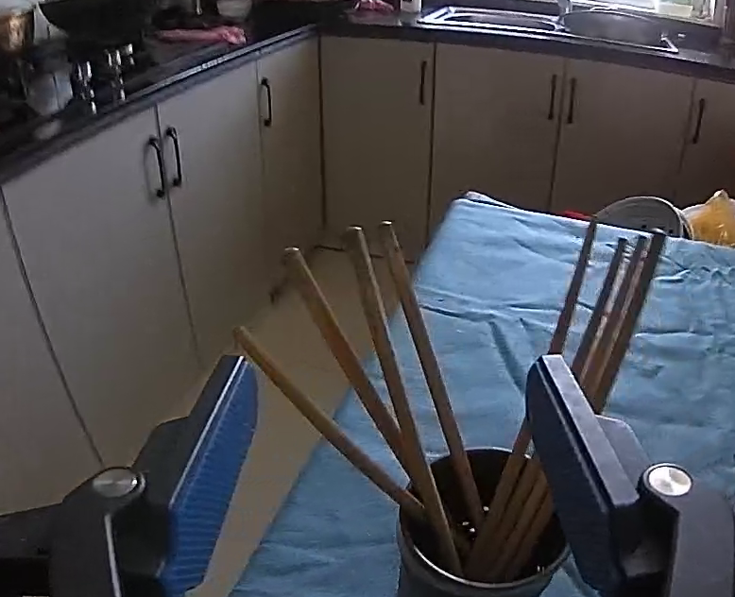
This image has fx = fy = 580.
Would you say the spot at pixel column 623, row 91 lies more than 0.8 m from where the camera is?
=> yes
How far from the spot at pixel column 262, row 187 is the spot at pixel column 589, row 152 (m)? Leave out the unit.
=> 0.91
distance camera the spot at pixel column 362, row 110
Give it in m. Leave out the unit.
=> 1.68
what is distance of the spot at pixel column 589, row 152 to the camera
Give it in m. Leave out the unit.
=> 1.51
